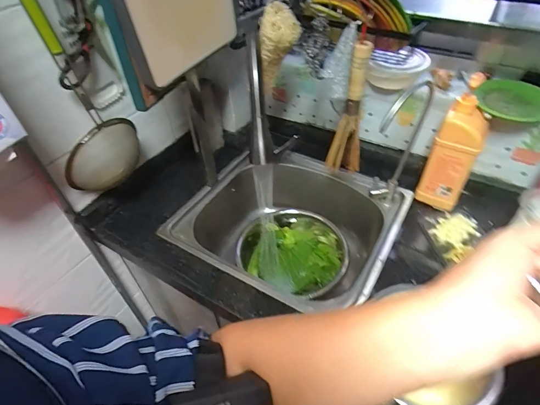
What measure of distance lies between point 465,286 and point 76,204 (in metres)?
0.730

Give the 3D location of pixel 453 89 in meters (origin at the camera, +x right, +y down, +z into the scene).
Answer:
(0.388, -0.240, 0.701)

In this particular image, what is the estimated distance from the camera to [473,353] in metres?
0.208

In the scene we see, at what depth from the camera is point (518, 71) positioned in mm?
690

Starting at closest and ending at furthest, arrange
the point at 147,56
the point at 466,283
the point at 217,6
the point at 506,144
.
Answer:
the point at 466,283
the point at 217,6
the point at 147,56
the point at 506,144

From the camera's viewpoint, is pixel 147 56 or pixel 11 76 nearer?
pixel 11 76

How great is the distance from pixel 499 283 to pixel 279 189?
756mm

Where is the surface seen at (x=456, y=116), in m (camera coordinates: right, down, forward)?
(0.358, -0.166, 0.634)

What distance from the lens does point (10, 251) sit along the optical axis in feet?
2.129

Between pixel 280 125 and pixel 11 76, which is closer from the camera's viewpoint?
pixel 11 76

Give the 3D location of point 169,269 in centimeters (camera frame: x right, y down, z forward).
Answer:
(-19.8, 13.2, 65.6)

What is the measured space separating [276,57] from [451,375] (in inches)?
22.24

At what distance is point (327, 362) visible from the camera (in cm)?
24.0

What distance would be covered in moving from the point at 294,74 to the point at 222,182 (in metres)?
0.334

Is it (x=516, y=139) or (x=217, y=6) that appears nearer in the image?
(x=217, y=6)

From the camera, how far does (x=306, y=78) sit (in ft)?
2.767

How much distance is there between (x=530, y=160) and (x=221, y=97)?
0.702m

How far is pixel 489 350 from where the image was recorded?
20.7cm

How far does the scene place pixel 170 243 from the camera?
2.319 feet

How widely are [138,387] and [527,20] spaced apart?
0.806 metres

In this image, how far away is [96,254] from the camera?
2.598 feet

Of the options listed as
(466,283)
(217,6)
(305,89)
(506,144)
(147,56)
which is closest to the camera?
(466,283)

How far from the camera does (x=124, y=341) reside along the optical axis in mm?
226
